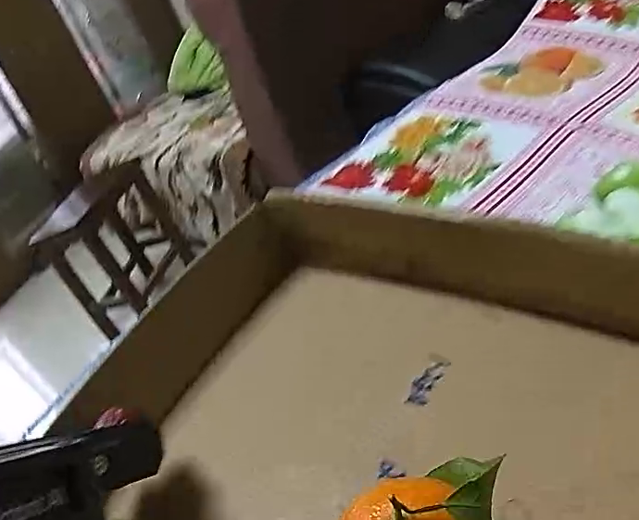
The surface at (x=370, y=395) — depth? Depth: 7.6 in.
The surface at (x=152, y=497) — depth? Depth: 7.5 in.
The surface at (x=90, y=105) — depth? Depth: 113.9 in.
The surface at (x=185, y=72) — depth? Depth: 94.4 in.
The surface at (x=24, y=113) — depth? Depth: 104.5 in.
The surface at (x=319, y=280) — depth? Depth: 10.1 in.
